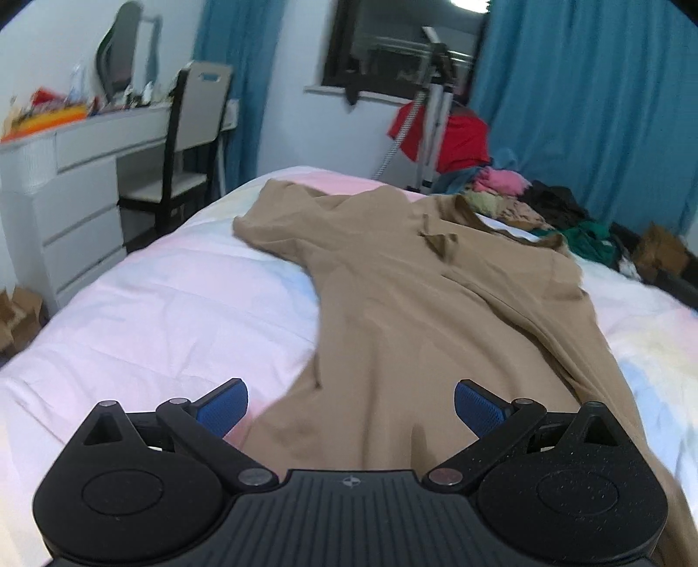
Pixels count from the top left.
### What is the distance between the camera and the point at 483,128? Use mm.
1064 mm.

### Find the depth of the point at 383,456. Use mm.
184 mm.

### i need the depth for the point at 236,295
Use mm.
281 mm.

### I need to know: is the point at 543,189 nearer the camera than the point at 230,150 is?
Yep.

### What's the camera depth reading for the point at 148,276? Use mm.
273 mm.

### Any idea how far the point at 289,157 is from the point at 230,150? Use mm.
344 mm.

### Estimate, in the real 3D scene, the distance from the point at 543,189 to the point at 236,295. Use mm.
1355 mm.

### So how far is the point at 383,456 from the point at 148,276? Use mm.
267 mm.

